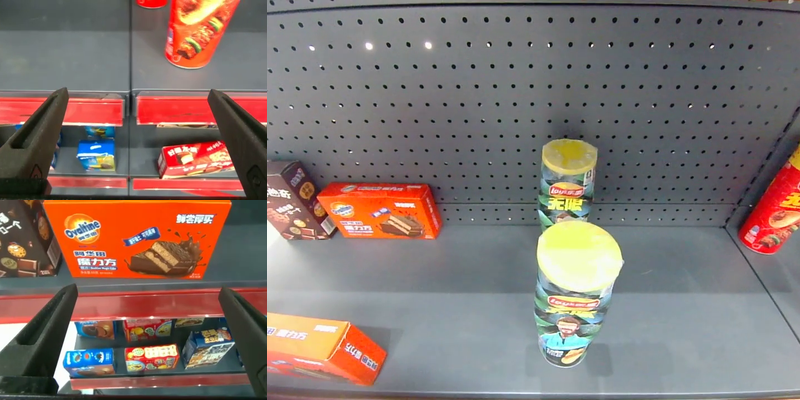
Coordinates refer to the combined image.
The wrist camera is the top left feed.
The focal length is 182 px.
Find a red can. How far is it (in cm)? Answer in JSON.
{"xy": [200, 30], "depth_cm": 21.4}
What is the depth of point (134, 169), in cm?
59.0
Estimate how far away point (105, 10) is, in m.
0.367
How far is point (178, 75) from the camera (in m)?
0.250
